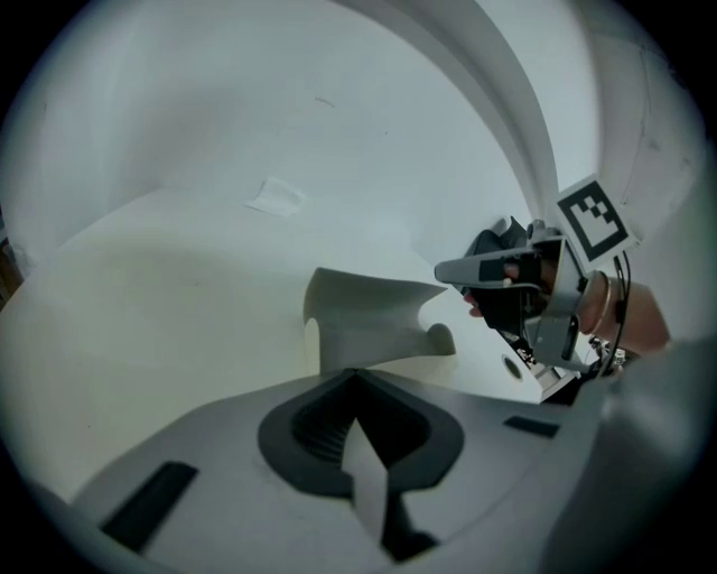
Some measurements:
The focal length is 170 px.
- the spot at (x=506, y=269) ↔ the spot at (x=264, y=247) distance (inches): 11.6
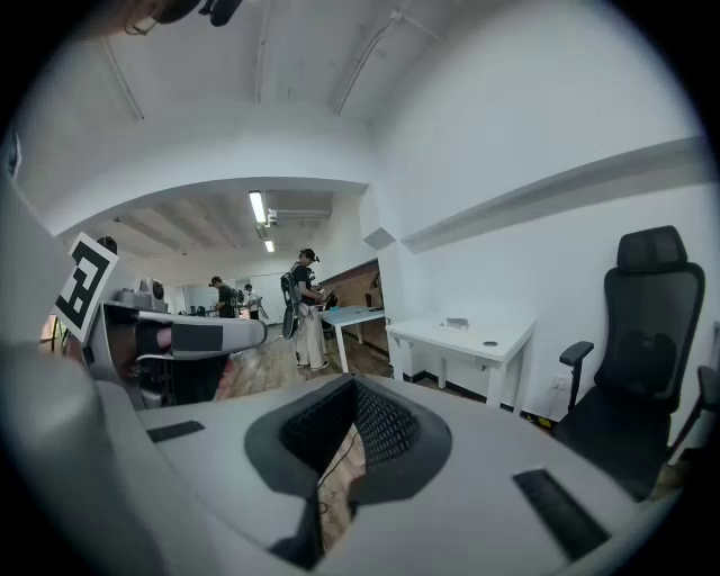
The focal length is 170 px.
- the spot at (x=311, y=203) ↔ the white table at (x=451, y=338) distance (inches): 149.5
